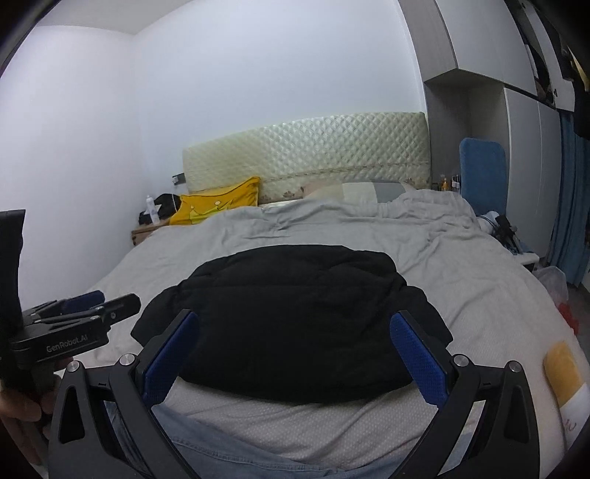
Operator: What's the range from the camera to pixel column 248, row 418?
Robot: Roughly 26.9 centimetres.
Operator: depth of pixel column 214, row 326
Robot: Close to 32.5 centimetres.
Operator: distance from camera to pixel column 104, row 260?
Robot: Maybe 119.5 centimetres.
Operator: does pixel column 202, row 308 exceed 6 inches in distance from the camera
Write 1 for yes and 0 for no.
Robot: 1
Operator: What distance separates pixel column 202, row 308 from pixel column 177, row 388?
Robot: That's roughly 18.2 centimetres.
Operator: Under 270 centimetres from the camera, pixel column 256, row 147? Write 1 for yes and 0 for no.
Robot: 1
